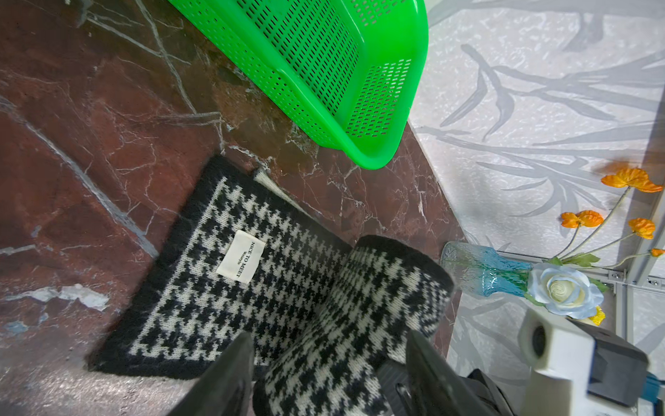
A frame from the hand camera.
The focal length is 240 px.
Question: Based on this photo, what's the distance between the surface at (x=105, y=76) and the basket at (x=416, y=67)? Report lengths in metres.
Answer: About 0.355 metres.

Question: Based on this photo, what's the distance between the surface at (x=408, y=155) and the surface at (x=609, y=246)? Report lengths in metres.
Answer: About 0.592 metres.

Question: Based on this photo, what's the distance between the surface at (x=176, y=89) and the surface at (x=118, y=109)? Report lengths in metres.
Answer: About 0.050 metres.

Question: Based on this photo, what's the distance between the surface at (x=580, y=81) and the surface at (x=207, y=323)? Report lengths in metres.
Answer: About 0.602 metres.

